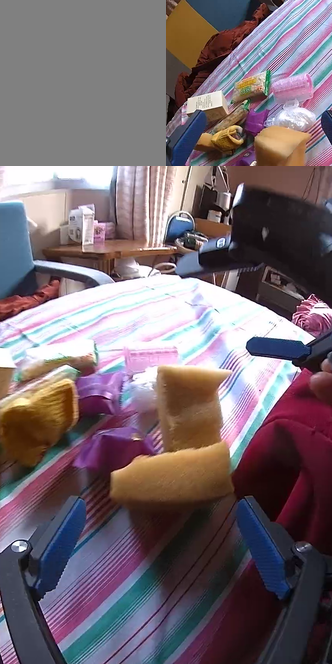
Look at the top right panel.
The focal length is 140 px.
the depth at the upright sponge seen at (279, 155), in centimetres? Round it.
The upright sponge seen at (279, 155) sits about 13 cm away.
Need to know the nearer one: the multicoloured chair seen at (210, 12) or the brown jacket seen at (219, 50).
Looks like the brown jacket.
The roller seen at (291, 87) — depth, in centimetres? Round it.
Estimated at 22 cm.
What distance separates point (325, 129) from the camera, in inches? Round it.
4 in, roughly.
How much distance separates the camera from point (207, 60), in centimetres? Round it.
Approximately 63 cm.
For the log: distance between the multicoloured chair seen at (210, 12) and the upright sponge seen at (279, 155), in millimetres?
roughly 987 mm
